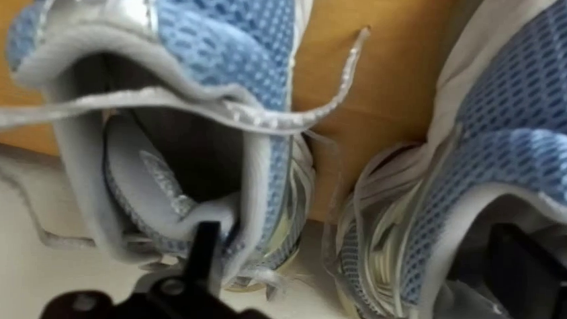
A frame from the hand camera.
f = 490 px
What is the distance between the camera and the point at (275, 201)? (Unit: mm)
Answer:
About 152 mm.
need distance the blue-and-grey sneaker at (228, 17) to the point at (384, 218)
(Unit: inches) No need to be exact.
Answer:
About 5 in.
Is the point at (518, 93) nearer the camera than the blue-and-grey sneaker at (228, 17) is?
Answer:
No.
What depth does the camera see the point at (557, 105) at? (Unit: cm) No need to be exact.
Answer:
About 13 cm.
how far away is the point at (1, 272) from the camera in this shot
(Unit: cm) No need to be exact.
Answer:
About 31 cm.
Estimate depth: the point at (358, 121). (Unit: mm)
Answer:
About 251 mm.
